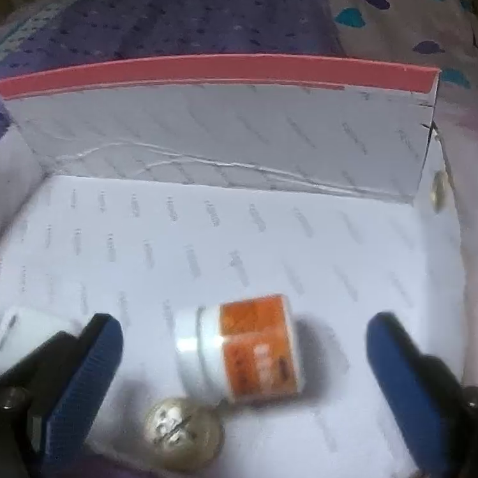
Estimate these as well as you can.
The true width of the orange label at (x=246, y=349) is 2.2 centimetres.
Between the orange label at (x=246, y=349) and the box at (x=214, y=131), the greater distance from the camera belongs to the box.
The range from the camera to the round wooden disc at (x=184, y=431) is 13.6 centimetres.
